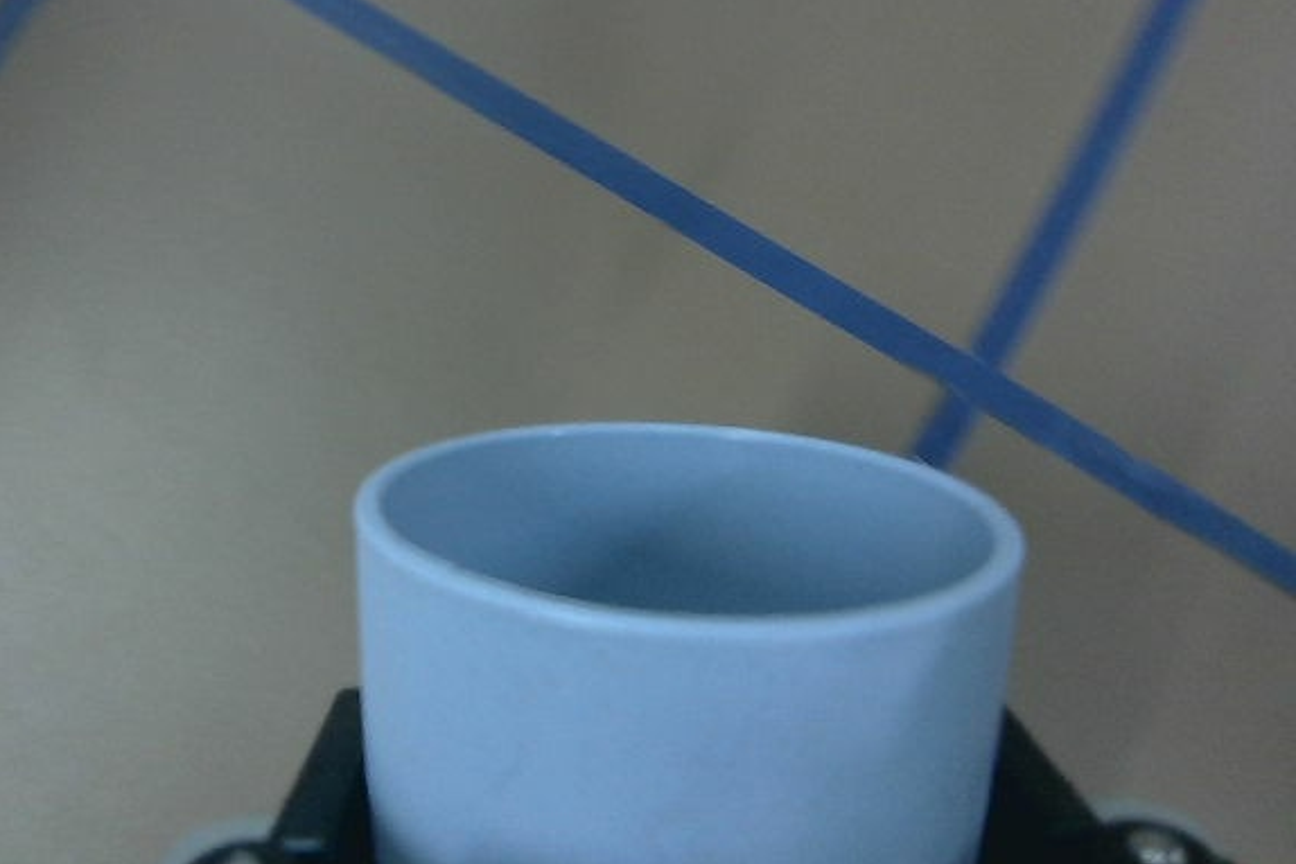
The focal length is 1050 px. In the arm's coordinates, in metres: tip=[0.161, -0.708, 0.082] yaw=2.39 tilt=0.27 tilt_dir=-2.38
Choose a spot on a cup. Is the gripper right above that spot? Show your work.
Cup: pixel (671, 653)
Going straight down, the gripper lands at: (656, 723)
Gap right in the picture ≈ -0.002 m
Gap up in the picture ≈ 0.017 m
Picture right, in the arm's axes = (cos(yaw), sin(yaw)) = (cos(2.39), sin(2.39)) = (-0.731, 0.683)
Picture up, in the arm's axes = (-sin(yaw), cos(yaw)) = (-0.683, -0.731)
Move = gap right · picture right + gap up · picture up = -0.002 · (-0.731, 0.683) + 0.017 · (-0.683, -0.731) = (-0.010, -0.014) m
New position = tip + move = (0.161, -0.708) + (-0.010, -0.014) = (0.151, -0.722) m
Distance to move = √((-0.010)² + (-0.014)²) = 0.017 m
Lined up (within 0.02 m)? 0.017 < 0.02, so yes
